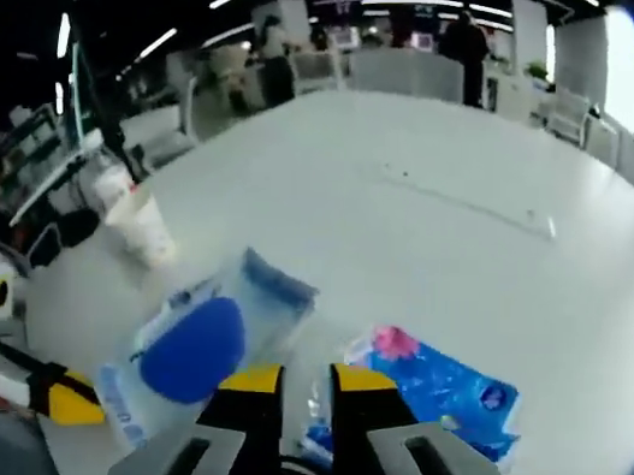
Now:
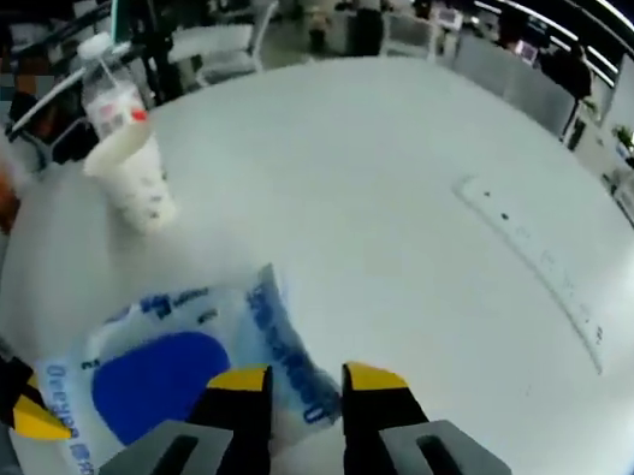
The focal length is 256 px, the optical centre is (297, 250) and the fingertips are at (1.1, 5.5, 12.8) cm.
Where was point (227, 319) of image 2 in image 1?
[232, 285]
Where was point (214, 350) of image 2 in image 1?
[231, 309]
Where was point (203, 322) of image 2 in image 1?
[216, 294]
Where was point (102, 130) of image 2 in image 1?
[109, 201]
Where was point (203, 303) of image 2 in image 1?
[212, 284]
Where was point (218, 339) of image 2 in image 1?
[232, 298]
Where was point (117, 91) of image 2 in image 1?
[114, 171]
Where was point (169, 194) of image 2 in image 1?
[169, 234]
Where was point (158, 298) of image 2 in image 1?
[179, 294]
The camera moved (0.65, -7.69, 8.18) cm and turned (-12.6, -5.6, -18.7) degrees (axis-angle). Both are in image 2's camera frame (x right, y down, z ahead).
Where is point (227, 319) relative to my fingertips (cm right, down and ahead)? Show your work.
In image 1: (232, 285)
Lens distortion: small
With the camera's turn undone = (232, 285) rotated by (12.6, 5.6, 18.7) degrees = (259, 211)
Shift in y = 211 - 319 = -108 px
Pixels from centre = 211 - 250 = -39 px
Depth = (focal length · move down - pixels from centre · move ahead) / shift = (256 · (-7.69) - (-39) · 8.18) / (-108) = (-1968.64 - (-319.02)) / (-108) = -1649.62 / (-108) = 15.3 cm
Right of the camera ≈ -4.4 cm
Down from the camera ≈ 4.3 cm
From the fingertips = (right, down, depth) - fingertips = (-4.4, 4.3, 15.3) - (1.1, 5.5, 12.8) = (-5.5, -1.2, 2.5) cm
Between the fingers? no
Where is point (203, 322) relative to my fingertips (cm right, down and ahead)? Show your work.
In image 1: (216, 294)
Lens distortion: small
With the camera's turn undone = (216, 294) rotated by (12.6, 5.6, 18.7) degrees = (242, 214)
Shift in y = 214 - 322 = -108 px
Pixels from centre = 214 - 250 = -36 px
Depth = (focal length · move down - pixels from centre · move ahead) / shift = (256 · (-7.69) - (-36) · 8.18) / (-108) = (-1968.64 - (-294.48)) / (-108) = -1674.16 / (-108) = 15.5 cm
Right of the camera ≈ -6.2 cm
Down from the camera ≈ 4.8 cm
From the fingertips = (right, down, depth) - fingertips = (-6.2, 4.8, 15.5) - (1.1, 5.5, 12.8) = (-7.3, -0.7, 2.7) cm
Between the fingers? no
